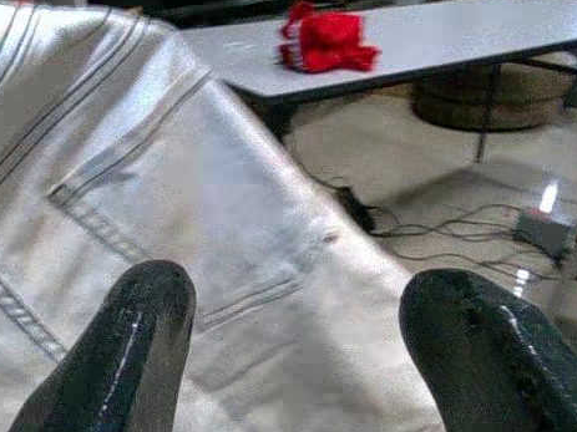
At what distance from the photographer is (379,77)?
84.3 cm

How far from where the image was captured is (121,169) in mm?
293

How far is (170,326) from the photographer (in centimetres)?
7.8

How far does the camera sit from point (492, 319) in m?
0.076

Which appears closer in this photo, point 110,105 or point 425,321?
point 425,321

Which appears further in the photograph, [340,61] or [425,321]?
[340,61]

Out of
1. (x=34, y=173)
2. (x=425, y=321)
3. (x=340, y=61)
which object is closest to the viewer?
(x=425, y=321)

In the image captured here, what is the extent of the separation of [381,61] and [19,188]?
2.417 ft

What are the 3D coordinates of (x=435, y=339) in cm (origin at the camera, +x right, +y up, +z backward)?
(2.5, -2.1, -8.8)

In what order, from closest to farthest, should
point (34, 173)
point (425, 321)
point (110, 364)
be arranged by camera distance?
point (110, 364)
point (425, 321)
point (34, 173)

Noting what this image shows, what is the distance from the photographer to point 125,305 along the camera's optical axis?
0.248 ft

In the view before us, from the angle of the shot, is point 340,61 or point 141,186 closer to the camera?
point 141,186

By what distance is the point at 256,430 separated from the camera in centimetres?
36.0

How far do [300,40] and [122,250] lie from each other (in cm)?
64.6

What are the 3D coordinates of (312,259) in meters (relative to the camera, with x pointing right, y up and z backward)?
(0.015, -0.029, -0.332)

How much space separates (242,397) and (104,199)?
0.557 ft

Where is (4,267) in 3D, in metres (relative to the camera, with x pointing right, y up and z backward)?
(-0.154, -0.028, -0.263)

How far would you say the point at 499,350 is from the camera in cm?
7.0

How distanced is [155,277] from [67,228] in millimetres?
221

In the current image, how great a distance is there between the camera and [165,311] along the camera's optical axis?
78 mm

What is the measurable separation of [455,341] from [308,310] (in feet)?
0.863

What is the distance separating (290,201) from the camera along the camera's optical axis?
32.3cm

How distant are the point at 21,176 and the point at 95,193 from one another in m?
0.040
